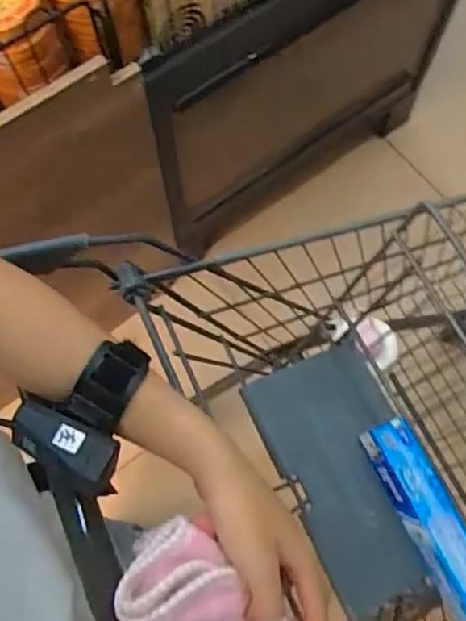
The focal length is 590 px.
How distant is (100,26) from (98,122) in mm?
118

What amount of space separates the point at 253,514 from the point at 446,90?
1786 millimetres

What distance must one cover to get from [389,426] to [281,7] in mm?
668

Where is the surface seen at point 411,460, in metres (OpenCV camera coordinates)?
(0.187, 0.156, 0.636)

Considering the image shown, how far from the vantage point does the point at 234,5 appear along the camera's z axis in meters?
0.83

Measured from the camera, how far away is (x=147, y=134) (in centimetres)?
89.6

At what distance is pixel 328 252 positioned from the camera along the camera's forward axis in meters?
0.96

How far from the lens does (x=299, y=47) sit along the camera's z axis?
989 millimetres

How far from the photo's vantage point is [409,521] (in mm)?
640

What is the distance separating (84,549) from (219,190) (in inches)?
37.11

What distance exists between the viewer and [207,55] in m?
0.86

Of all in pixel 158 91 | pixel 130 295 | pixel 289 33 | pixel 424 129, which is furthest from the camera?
pixel 424 129

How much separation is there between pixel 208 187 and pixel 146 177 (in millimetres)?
232

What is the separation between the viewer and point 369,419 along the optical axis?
0.69 m

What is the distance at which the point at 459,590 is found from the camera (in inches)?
23.29

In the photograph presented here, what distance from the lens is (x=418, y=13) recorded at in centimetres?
111.2

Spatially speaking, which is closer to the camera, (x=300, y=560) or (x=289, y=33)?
(x=300, y=560)

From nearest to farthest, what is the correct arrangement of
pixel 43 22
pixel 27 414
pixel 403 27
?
1. pixel 27 414
2. pixel 43 22
3. pixel 403 27

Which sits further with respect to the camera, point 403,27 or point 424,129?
point 424,129

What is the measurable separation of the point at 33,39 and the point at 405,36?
809 mm

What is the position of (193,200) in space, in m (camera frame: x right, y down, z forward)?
(-0.079, -0.218, 1.162)

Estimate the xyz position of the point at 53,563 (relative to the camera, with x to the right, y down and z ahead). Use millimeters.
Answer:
(-112, 158, 374)

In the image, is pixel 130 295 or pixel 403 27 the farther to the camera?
pixel 403 27
